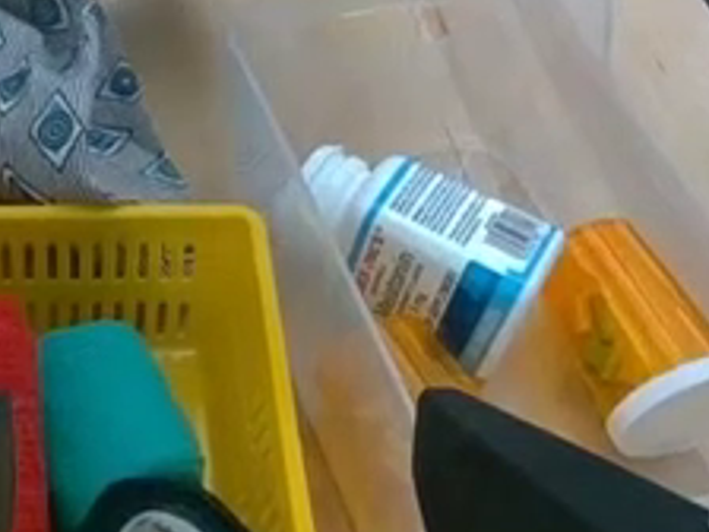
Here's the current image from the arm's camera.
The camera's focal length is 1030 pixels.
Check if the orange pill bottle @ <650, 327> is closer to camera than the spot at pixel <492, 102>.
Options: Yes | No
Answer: Yes
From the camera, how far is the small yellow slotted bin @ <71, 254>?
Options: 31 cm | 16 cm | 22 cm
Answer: 31 cm
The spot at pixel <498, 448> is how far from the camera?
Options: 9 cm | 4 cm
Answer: 9 cm
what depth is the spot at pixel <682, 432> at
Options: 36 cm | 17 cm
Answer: 36 cm
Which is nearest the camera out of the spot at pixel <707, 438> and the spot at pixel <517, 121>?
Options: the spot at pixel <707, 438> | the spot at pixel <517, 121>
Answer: the spot at pixel <707, 438>
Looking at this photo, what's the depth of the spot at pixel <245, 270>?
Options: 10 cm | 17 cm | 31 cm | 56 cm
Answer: 31 cm
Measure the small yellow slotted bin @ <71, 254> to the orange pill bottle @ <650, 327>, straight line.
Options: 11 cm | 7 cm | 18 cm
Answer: 18 cm
